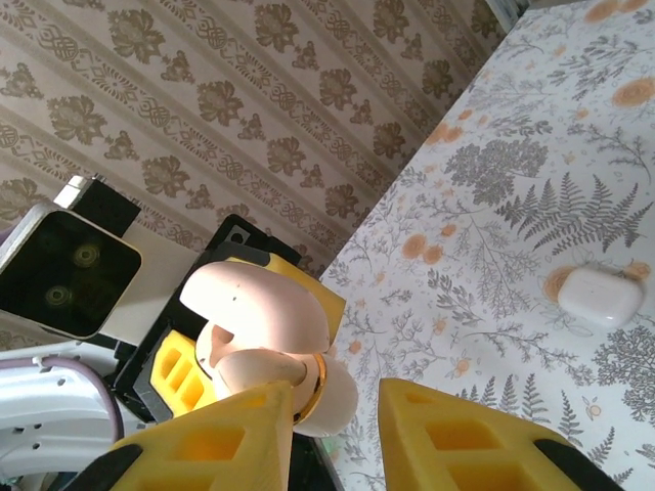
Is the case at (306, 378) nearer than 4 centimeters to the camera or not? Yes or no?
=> no
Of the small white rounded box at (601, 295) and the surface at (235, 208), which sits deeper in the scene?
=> the surface at (235, 208)
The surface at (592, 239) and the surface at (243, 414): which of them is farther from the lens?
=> the surface at (592, 239)
